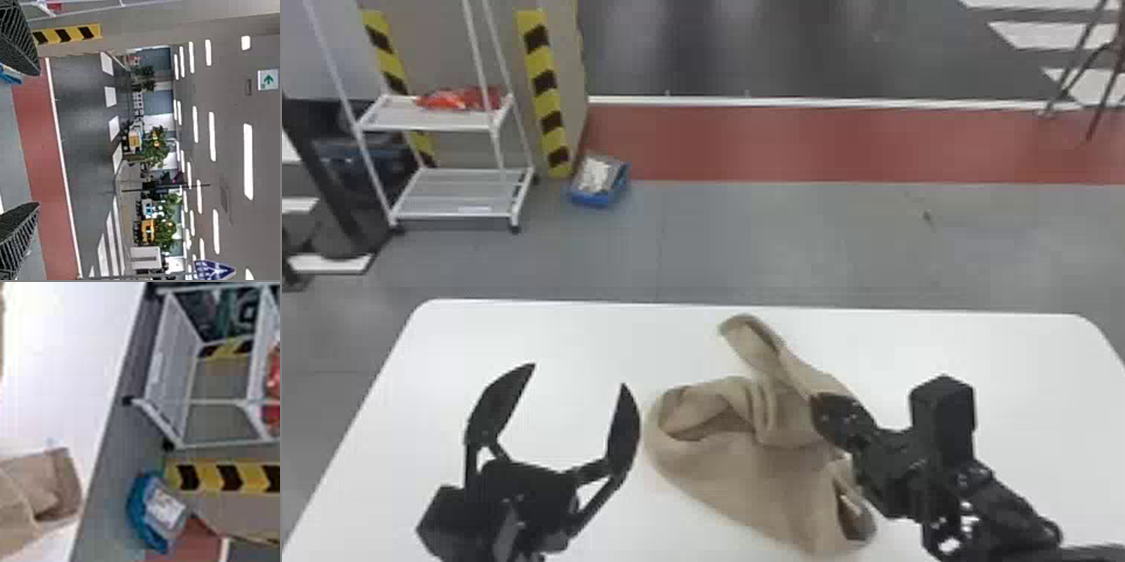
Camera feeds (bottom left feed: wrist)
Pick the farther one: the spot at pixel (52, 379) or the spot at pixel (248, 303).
The spot at pixel (248, 303).

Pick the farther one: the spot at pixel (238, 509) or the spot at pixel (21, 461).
The spot at pixel (238, 509).

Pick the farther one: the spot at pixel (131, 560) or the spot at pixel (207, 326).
The spot at pixel (207, 326).

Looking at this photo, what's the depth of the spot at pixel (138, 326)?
2.29 metres.

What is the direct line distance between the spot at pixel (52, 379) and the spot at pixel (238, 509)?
2.17 metres.

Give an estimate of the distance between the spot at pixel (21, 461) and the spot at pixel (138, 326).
1.90 metres.

